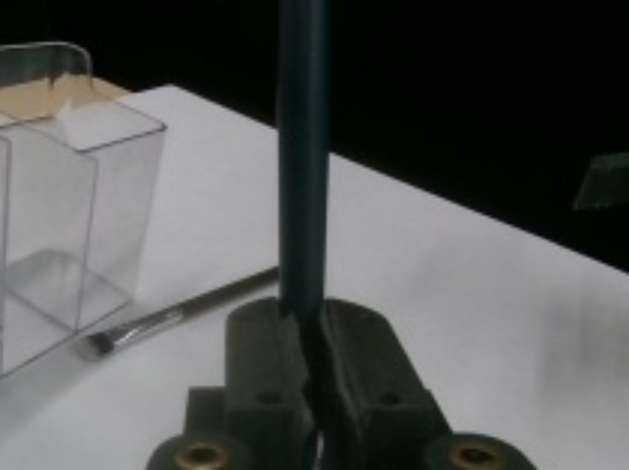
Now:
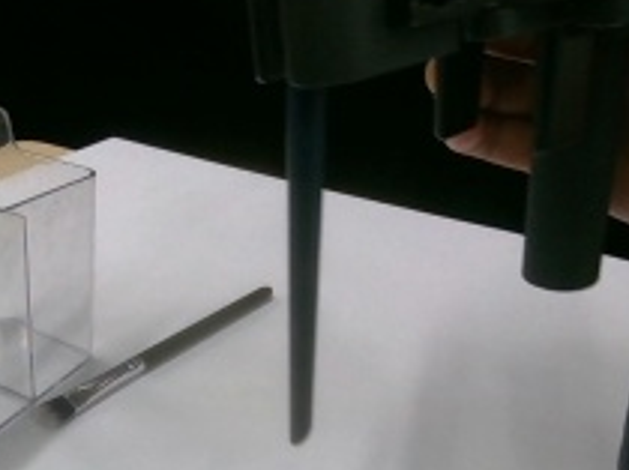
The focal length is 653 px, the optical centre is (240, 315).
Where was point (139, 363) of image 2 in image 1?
[177, 313]
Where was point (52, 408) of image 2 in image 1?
[93, 343]
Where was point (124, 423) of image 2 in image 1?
[157, 366]
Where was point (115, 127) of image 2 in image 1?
[170, 73]
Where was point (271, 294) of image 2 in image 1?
hidden
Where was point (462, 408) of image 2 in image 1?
[474, 402]
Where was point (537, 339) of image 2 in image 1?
[555, 348]
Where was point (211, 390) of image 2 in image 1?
hidden
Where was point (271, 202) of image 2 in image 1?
hidden
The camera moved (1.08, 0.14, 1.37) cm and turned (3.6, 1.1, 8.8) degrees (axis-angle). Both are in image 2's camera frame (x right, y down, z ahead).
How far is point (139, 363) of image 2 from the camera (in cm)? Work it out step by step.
Same point in image 1: (177, 313)
Lens distortion: small
With the camera's turn undone = (177, 313) rotated by (-3.6, -1.1, -8.8) degrees = (168, 365)
Shift in x = 168 - 139 = 29 px
Pixels from centre = 168 - 240 = -72 px
Depth = (focal length * move right - pixels from centre * move ahead) / shift = (653 * 1.08 - (-72) * 1.37) / 29 = (705.24 - (-98.64)) / 29 = 803.88 / 29 = 27.7 cm
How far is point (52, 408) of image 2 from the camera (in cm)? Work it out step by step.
Same point in image 1: (93, 343)
Lens distortion: small
With the camera's turn undone = (93, 343) rotated by (-3.6, -1.1, -8.8) degrees = (88, 408)
Shift in x = 88 - 52 = 36 px
Pixels from centre = 88 - 240 = -152 px
Depth = (focal length * move right - pixels from centre * move ahead) / shift = (653 * 1.08 - (-152) * 1.37) / 36 = (705.24 - (-208.24)) / 36 = 913.48 / 36 = 25.4 cm
